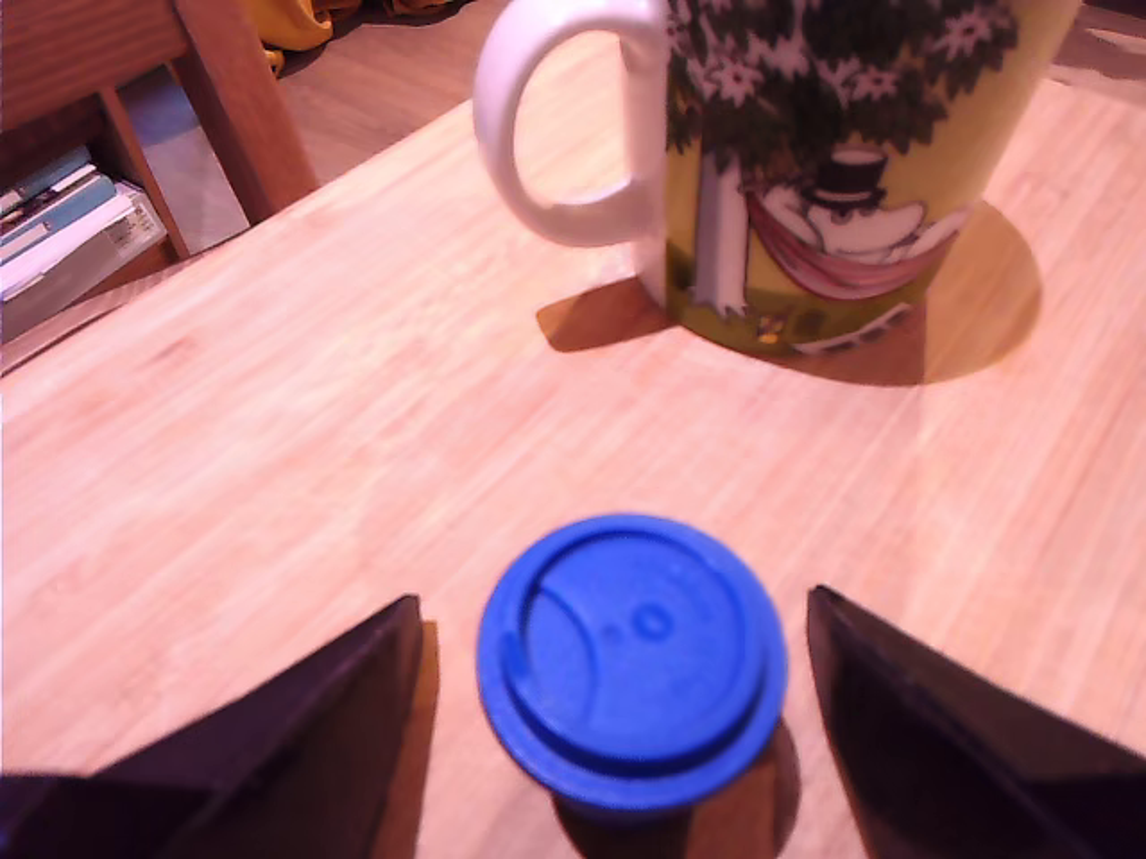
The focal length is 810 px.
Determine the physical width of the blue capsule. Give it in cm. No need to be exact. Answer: 4 cm
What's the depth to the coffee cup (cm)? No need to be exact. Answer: 13 cm
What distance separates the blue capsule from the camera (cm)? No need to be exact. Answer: 9 cm
